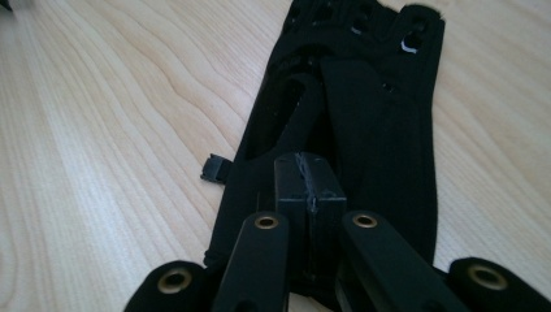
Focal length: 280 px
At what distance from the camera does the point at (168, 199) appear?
Around 139 mm.
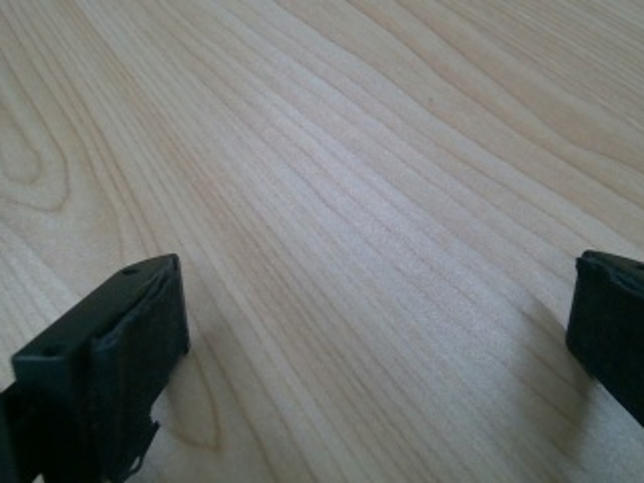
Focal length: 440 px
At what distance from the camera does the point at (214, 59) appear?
Around 145 mm.
